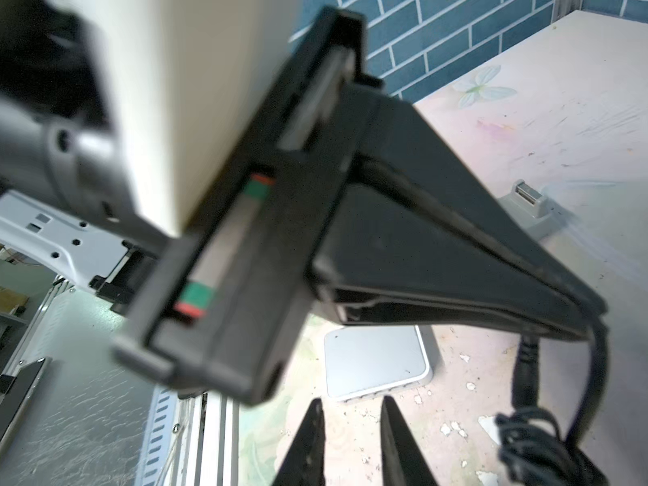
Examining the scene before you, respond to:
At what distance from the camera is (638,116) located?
0.300m

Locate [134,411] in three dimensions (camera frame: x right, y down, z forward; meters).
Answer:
(-0.260, 0.218, 0.394)

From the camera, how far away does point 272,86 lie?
7.0 cm

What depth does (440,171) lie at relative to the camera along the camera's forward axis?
6.2 centimetres

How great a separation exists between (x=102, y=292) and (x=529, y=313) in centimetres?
34.8

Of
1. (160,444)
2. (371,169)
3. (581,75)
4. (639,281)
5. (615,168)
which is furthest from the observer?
(581,75)

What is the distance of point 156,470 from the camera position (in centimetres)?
32.7

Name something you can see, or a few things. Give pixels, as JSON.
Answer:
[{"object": "thin black plug cable", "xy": [600, 369]}]

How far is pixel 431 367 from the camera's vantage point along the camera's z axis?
0.782ft

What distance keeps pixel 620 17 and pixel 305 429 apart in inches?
29.40

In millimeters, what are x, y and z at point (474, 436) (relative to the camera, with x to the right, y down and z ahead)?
(124, 149, 208)

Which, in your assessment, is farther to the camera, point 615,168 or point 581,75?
point 581,75

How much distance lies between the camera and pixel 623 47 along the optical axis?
14.59 inches

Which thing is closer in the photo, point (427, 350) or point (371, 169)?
point (371, 169)

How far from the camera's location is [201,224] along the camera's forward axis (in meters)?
0.057

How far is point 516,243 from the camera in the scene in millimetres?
63

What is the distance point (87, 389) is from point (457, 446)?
0.561 meters

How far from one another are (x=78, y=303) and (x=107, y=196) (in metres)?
0.776
